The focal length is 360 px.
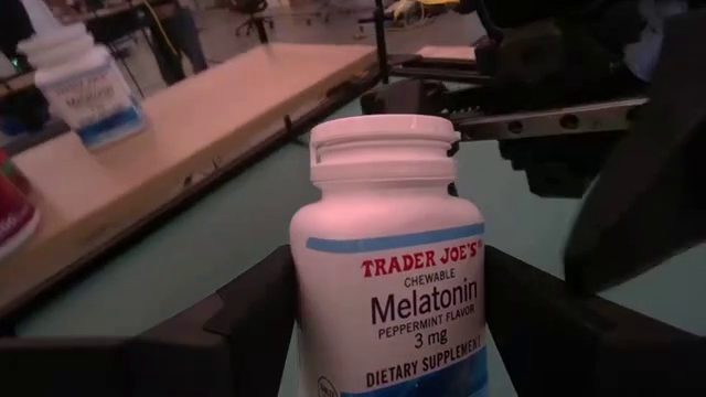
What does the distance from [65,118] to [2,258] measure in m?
0.151

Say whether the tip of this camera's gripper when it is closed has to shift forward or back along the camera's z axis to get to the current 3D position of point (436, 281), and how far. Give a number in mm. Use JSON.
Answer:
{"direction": "back", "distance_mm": 27}

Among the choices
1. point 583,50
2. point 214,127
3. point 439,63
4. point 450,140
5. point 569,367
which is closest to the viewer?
point 569,367

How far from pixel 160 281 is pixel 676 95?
418mm

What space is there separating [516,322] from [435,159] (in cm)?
4.3

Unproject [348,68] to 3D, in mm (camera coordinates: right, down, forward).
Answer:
(-7, -121, 324)

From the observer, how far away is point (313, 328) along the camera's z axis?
0.088 m

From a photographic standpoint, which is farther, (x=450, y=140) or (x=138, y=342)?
(x=450, y=140)

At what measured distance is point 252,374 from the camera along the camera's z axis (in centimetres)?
7.0

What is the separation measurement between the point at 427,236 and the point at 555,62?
0.317 ft

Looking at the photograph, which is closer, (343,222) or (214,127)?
(343,222)

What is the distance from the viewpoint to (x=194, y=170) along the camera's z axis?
244 mm

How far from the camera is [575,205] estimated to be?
1.081ft

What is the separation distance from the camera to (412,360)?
83 millimetres

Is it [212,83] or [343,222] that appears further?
[212,83]

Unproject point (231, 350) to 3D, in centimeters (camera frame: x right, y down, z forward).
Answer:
(-2.1, 2.5, 6.1)

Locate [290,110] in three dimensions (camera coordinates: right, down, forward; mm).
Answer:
(-52, -73, 285)

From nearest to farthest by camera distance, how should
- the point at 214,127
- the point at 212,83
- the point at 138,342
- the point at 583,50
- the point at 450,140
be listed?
the point at 138,342, the point at 450,140, the point at 583,50, the point at 214,127, the point at 212,83

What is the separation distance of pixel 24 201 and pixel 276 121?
0.533 ft

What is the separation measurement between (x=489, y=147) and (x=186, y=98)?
1.115 ft

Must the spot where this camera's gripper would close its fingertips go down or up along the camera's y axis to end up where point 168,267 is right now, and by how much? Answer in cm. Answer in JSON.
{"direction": "down", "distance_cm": 5.3}

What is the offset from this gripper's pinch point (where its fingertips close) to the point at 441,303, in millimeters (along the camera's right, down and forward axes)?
(10, 5, -26)

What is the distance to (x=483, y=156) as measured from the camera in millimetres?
420

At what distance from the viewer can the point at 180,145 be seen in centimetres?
26.4

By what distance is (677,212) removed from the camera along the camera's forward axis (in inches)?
2.91

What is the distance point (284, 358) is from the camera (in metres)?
0.090

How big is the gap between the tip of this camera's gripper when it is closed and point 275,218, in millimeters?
323
